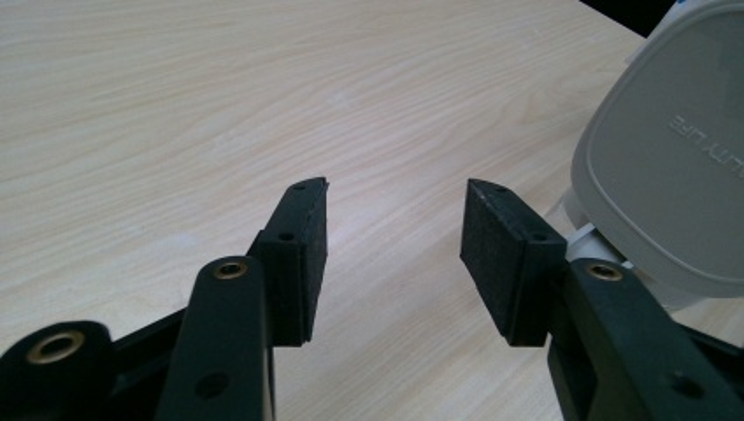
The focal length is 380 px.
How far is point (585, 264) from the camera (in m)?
0.076
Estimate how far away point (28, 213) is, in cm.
21.9
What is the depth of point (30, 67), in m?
0.289
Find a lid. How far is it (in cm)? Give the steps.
Position in the image: (657, 171)
Edges: (658, 37), (658, 279)
Span in pixels = 279 − 37 = 242 px
True span ≈ 8.1 cm
Depth = focal length × true span / span in pixels = 380 × 8.1 / 242 = 12.7 cm
